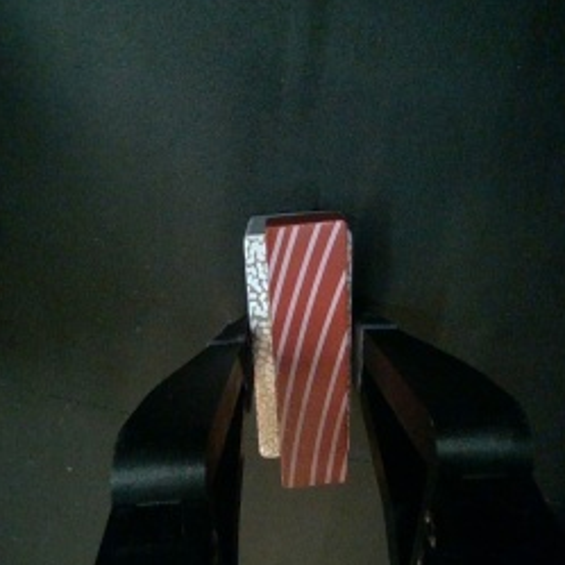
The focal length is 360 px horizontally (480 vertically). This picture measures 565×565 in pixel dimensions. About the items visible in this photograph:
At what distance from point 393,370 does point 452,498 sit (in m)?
0.027

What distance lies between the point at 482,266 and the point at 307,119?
8.1 centimetres

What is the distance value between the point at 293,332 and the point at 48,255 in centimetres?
11.0

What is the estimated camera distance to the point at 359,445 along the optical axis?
168 mm

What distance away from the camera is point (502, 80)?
12.1 centimetres

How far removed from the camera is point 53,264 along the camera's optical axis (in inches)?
6.00

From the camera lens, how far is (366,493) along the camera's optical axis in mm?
176

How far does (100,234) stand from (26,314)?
0.166ft

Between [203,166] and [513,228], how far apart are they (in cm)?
12.0

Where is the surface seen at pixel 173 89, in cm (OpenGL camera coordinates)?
(-4.0, 5.3, -12.9)

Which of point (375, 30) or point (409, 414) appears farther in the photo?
point (375, 30)

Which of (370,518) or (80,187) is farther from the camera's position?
(370,518)

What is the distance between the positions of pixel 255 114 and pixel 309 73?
0.87 inches

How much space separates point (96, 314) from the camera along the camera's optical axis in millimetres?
158

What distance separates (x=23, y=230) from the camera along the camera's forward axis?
0.148 metres

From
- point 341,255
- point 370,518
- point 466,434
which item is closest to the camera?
point 466,434

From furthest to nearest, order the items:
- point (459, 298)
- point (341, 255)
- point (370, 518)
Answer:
point (370, 518) > point (459, 298) > point (341, 255)

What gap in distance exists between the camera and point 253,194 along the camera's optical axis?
0.138m

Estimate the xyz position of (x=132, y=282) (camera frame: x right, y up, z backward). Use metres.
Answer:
(-0.064, 0.000, -0.152)

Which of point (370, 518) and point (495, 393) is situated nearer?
point (495, 393)

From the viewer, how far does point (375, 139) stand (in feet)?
0.425

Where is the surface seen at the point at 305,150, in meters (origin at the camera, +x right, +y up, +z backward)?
(0.008, 0.037, -0.132)

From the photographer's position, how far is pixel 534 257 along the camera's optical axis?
138mm
